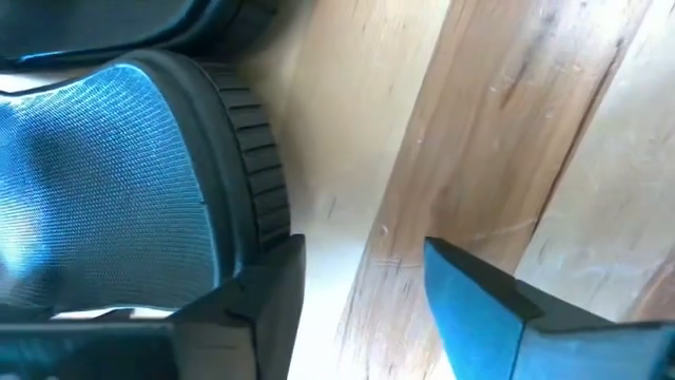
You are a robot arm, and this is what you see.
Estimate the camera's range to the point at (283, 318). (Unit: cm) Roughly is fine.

8 cm from the camera.

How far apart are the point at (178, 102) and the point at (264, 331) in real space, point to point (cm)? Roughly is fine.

Just about 7 cm.

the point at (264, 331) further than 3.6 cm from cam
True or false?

True

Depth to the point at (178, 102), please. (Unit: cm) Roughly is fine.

Looks like 10 cm.

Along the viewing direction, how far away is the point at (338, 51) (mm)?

111 mm.

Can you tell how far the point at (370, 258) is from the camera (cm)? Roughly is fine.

Roughly 12 cm from the viewpoint.

